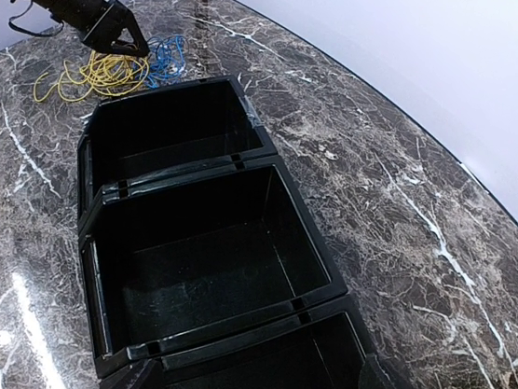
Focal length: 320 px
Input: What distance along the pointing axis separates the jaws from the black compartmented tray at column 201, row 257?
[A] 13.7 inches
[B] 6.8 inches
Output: B
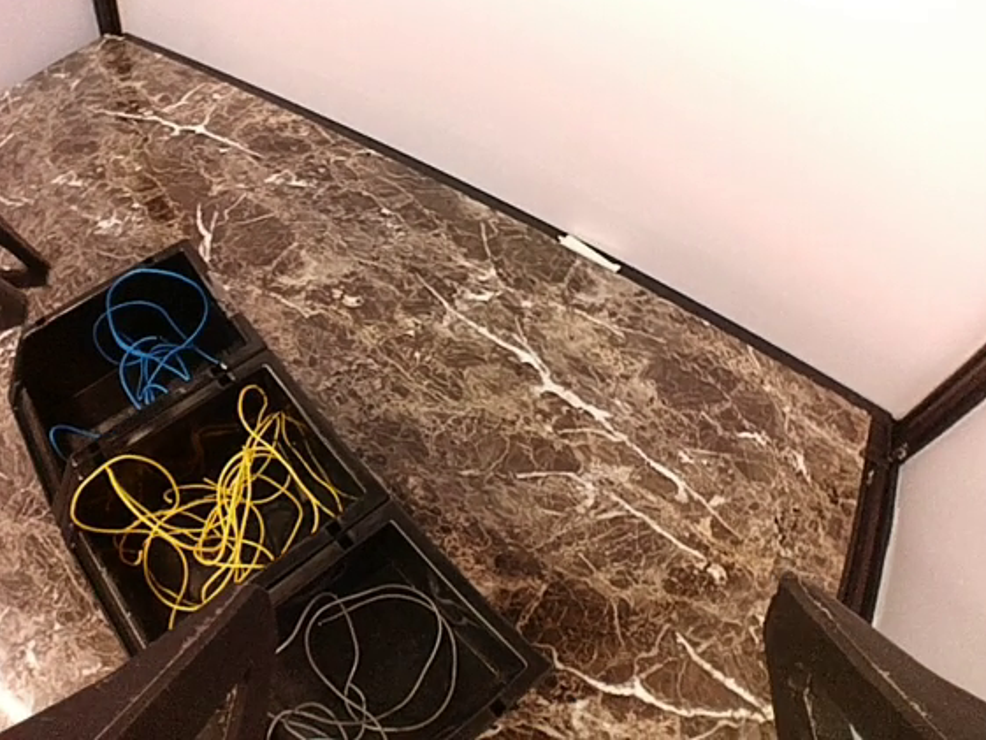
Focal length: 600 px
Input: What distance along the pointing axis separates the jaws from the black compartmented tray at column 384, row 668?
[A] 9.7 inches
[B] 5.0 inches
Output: B
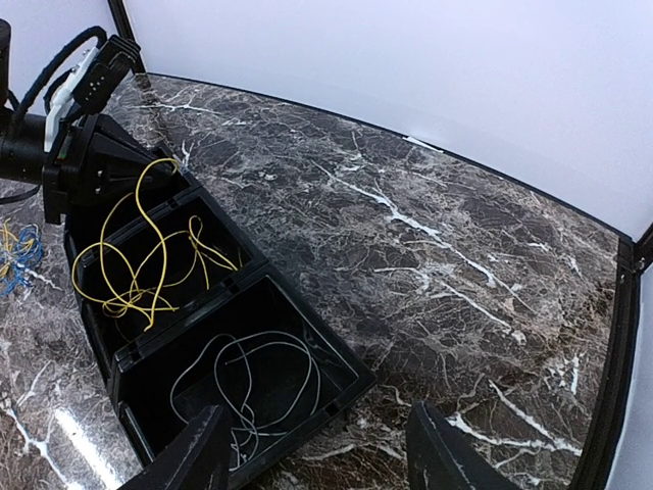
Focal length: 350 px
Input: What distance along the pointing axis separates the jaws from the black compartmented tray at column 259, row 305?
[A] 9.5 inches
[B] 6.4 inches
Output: B
